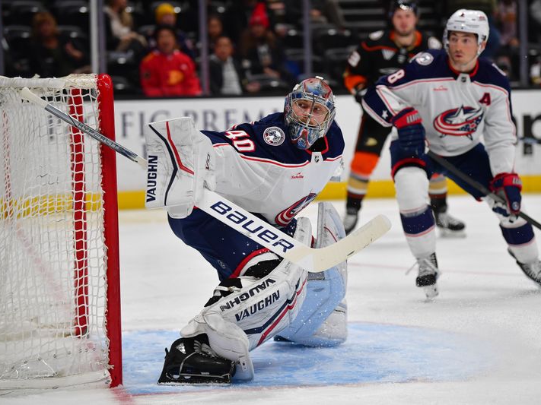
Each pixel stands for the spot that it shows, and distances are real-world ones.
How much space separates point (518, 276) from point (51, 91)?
3.86 metres

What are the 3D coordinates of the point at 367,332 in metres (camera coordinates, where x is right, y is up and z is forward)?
(0.32, -0.43, 6.27)

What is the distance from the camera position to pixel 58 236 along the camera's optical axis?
209 inches

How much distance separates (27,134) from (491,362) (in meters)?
1.46

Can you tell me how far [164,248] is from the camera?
403 inches

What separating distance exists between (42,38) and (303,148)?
8.59m

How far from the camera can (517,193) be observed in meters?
7.34

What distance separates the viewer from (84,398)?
15.4ft

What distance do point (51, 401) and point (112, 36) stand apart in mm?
9852

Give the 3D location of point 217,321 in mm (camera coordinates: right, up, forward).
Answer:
(-136, -307, 4895)

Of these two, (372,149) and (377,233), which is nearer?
(377,233)

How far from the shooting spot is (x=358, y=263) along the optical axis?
9.23 m

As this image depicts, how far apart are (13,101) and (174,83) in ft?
27.7

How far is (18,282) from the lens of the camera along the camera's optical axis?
5.14 m

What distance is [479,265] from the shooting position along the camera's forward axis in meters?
8.98

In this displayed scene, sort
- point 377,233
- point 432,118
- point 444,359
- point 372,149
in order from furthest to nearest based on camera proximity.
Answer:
point 372,149, point 432,118, point 444,359, point 377,233

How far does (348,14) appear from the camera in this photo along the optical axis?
17312 mm

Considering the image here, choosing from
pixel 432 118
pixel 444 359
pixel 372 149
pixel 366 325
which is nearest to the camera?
pixel 444 359

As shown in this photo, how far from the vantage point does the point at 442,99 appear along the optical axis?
771 centimetres

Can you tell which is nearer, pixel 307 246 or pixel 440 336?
pixel 307 246

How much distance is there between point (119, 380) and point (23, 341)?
371mm

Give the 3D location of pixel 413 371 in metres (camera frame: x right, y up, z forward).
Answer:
(0.39, -0.46, 5.19)
